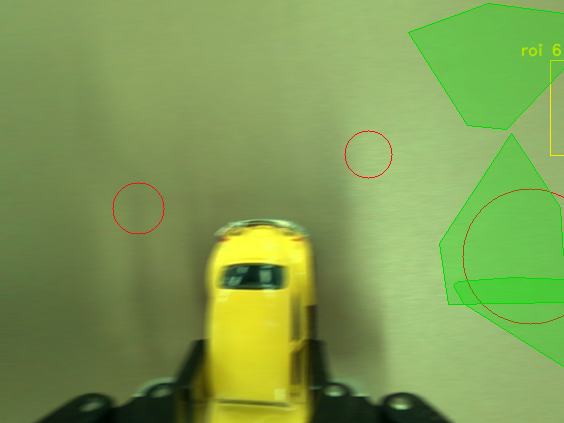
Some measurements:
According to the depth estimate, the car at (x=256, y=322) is 0.14 meters from the camera.
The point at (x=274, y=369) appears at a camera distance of 0.13 meters.
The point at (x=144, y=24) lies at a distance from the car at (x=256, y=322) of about 0.16 meters.
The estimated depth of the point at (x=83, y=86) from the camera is 0.19 meters.
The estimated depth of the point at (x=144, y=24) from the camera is 0.19 meters.
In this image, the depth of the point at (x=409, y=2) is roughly 0.17 meters.
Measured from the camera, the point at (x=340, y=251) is 0.17 meters away.
